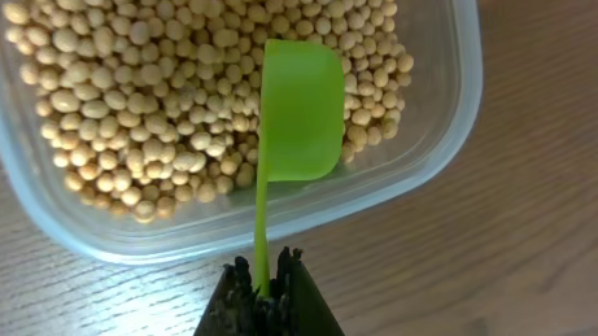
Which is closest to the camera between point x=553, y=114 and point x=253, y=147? point x=253, y=147
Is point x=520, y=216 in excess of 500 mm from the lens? no
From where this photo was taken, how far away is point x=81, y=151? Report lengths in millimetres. 131 mm
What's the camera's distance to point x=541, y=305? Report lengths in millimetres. 282 mm
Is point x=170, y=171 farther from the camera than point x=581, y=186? no
